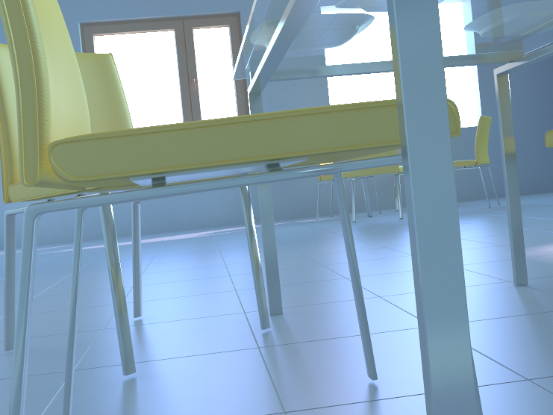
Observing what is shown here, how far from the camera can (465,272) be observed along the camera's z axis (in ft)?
6.52

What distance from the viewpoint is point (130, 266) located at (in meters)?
3.15

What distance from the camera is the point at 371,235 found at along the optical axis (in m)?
3.60

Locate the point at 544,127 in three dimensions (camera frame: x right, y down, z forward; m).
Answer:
(2.62, -0.79, 6.48)

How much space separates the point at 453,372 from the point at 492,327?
2.89 ft

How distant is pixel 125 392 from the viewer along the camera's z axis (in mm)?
1082

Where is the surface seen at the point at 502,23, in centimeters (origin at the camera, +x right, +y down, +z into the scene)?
(43, -35, 126)

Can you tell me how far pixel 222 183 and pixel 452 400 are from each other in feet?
0.90

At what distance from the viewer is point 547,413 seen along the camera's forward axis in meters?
0.82

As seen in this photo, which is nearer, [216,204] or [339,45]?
[339,45]

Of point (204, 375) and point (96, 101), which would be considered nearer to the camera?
point (204, 375)

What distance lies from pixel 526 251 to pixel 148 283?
4.49 feet

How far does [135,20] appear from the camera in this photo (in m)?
6.07

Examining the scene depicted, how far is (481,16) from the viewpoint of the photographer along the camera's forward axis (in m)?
1.18

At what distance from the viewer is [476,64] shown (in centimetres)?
158

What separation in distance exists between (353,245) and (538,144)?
604cm

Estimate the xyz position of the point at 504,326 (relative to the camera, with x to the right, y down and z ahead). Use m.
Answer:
(0.44, 0.23, 1.28)

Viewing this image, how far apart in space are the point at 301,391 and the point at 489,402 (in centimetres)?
27

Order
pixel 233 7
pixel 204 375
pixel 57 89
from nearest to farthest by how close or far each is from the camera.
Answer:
pixel 57 89, pixel 204 375, pixel 233 7

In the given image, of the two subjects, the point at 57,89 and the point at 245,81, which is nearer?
the point at 57,89

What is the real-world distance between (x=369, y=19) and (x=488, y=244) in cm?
174

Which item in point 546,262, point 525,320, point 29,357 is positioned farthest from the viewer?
point 546,262

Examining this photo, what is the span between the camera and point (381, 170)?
480cm
